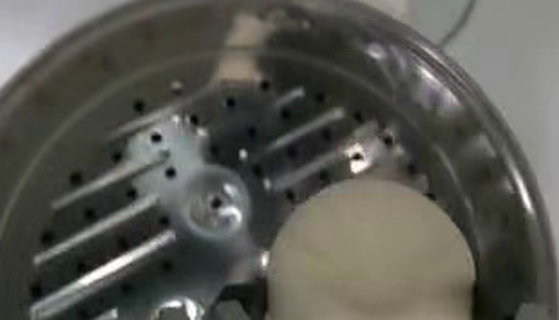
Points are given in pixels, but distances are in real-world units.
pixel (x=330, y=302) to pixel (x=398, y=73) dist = 7 inches
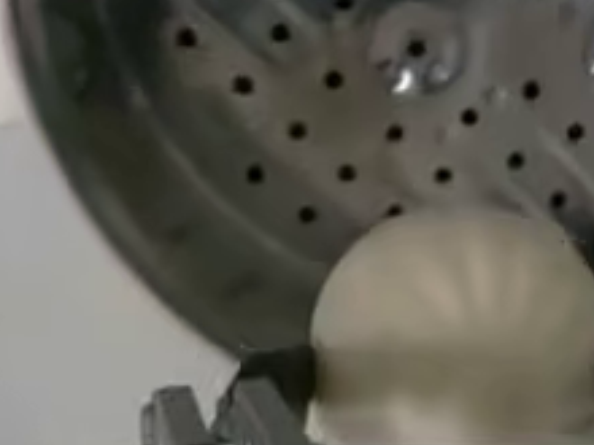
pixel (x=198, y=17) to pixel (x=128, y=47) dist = 1 inch
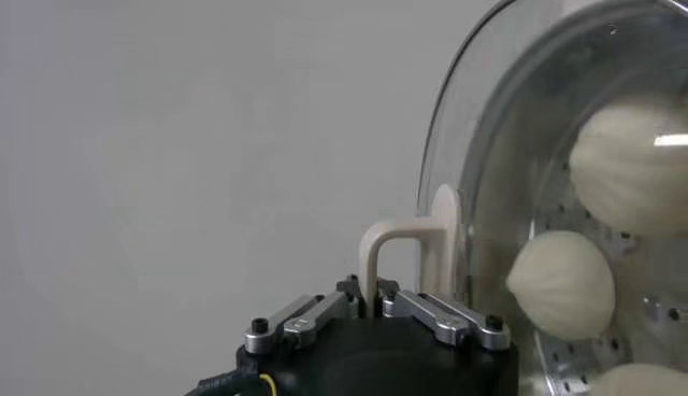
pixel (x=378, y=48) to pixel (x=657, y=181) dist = 15 inches
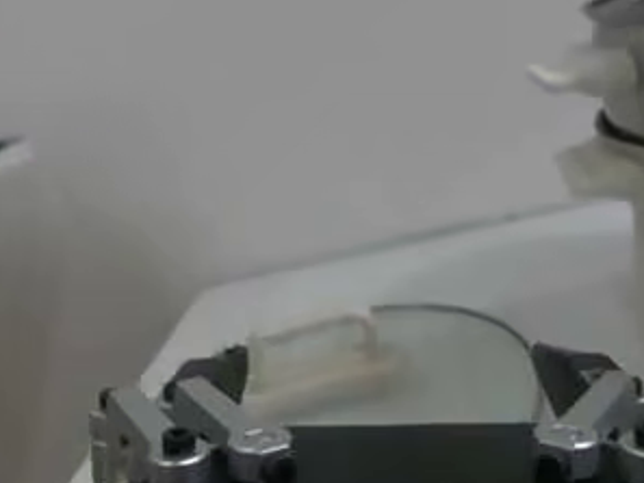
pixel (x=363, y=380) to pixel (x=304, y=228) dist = 13 inches
